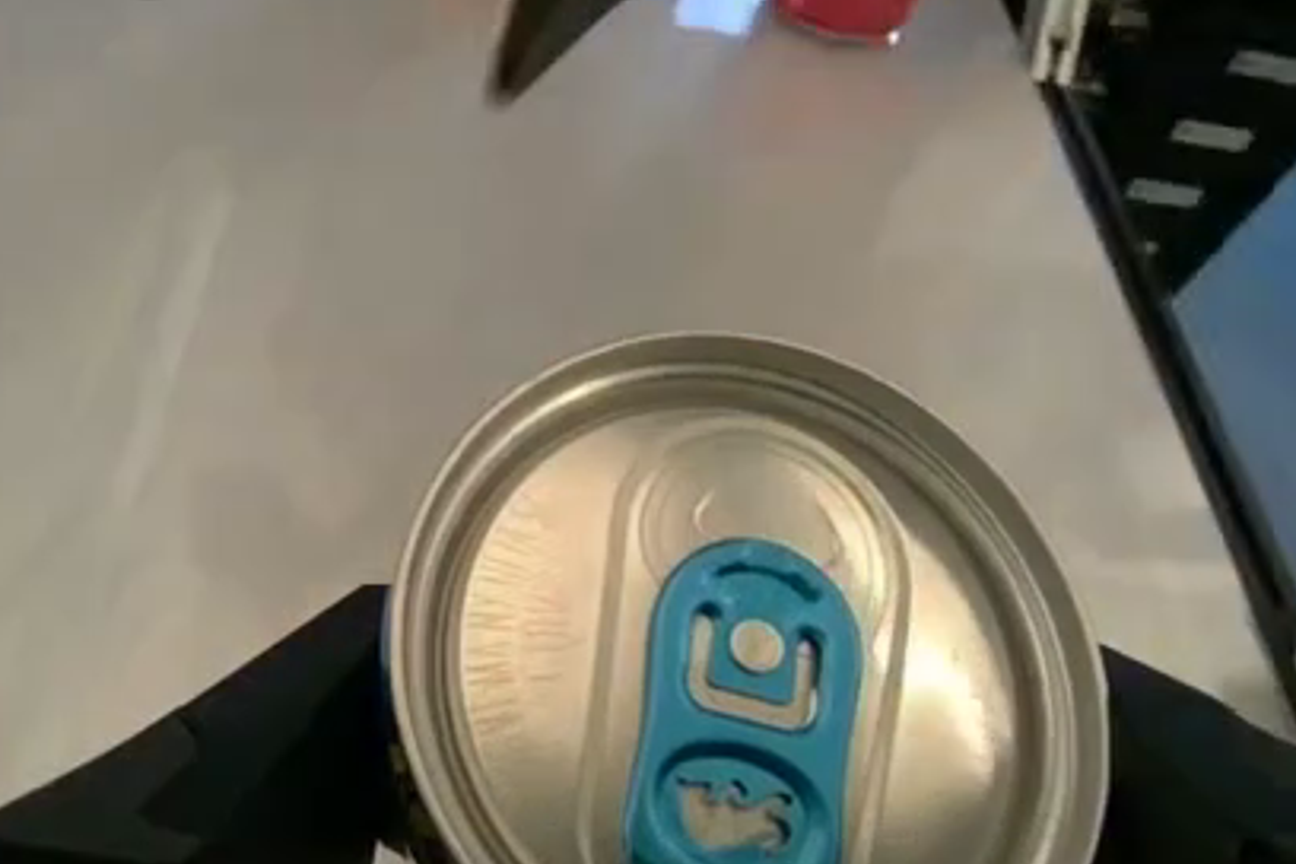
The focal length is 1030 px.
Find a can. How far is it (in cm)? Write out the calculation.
Location: (748, 671)
Edge pixels: (389, 675), (1100, 675)
Span in pixels = 1100 - 389 = 711 px
Real span ~ 5.4 cm
Distance from the camera = focal length * real span / span in pixels = 1030 * 5.4 / 711 = 7.8 cm
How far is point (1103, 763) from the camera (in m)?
0.07
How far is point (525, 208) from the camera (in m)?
0.37
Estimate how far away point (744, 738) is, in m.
0.08
